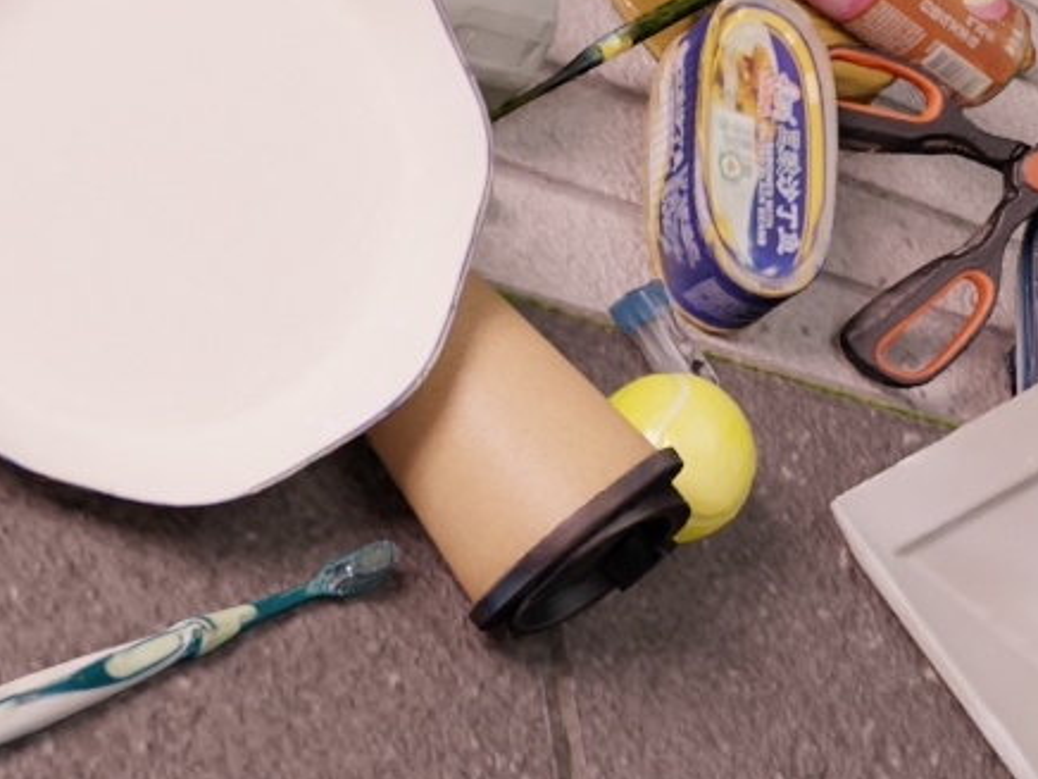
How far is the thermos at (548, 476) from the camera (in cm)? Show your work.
Opposite edges: (415, 389), (630, 586)
Real span across the line of sight ≈ 10.2 cm
Apparent span = √((630 - 415)² + (586 - 389)²) = 292 px
Focal length ≈ 2180 px
Distance from the camera = focal length · real span / apparent span = 2180 · 10.2 / 292 = 76.2 cm
